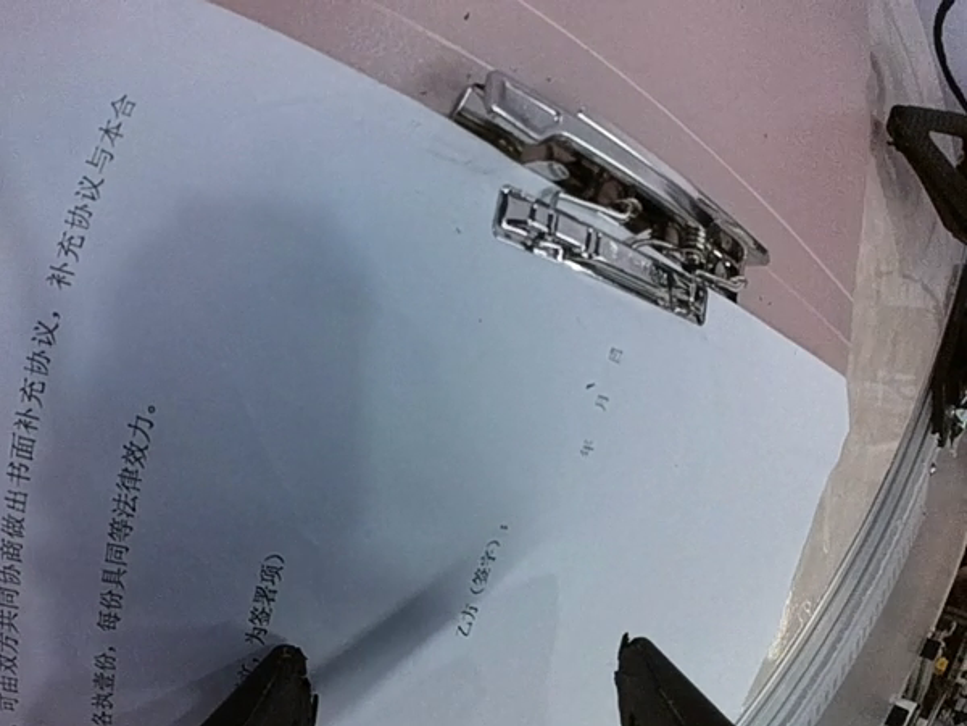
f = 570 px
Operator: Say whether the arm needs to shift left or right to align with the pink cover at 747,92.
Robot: right
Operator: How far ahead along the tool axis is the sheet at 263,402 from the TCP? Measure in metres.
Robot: 0.014 metres
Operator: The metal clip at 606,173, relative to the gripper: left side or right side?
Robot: right
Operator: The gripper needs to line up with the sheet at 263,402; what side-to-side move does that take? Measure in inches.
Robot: left 1.2 inches
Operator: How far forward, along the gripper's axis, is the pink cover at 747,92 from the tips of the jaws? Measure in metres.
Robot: 0.105 metres
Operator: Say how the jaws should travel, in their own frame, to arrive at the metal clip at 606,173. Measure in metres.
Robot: right 0.030 metres, up 0.079 metres, forward 0.052 metres
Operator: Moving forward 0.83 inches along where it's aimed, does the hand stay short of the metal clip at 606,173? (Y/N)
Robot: Y
